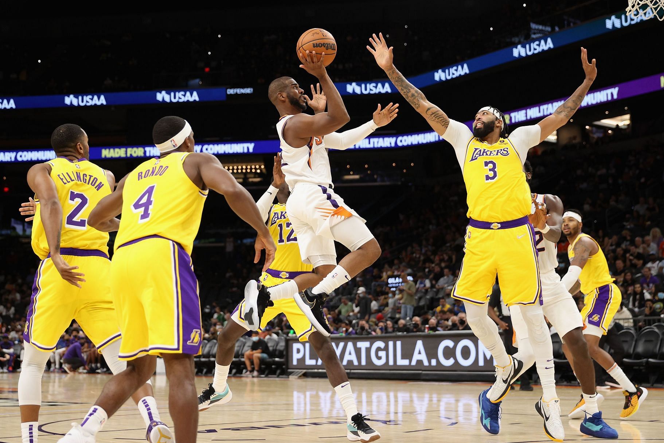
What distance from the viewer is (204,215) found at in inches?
1255

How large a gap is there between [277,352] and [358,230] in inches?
440

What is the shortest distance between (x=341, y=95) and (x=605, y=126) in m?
10.3

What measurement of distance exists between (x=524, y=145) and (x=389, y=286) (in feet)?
53.4

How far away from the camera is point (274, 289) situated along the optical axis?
5455mm

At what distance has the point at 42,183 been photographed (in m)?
4.63

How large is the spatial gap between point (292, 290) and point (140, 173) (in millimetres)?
2035

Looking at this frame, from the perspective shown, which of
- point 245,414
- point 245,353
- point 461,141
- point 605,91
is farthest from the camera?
point 605,91

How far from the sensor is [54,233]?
450 centimetres

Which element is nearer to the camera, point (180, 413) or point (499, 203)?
point (180, 413)

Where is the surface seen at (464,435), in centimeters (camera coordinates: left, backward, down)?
(-105, -553, 171)

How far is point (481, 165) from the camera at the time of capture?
5.65m

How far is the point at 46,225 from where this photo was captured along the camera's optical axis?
4.52m

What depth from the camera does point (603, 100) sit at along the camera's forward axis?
20.5 metres

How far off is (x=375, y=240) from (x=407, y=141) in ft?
70.1

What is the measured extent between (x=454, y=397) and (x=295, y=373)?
260 inches

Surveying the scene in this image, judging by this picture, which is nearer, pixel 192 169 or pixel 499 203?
pixel 192 169

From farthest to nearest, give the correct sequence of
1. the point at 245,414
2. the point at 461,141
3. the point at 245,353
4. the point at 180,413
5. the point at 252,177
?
1. the point at 252,177
2. the point at 245,353
3. the point at 245,414
4. the point at 461,141
5. the point at 180,413

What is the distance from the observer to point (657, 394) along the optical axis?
384 inches

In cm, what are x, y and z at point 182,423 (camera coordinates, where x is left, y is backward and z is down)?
(72, -337, 98)

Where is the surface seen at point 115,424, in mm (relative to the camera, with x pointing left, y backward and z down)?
(2040, -6562, 1907)

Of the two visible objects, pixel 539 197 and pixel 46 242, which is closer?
pixel 46 242

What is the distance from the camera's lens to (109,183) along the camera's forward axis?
5.25m
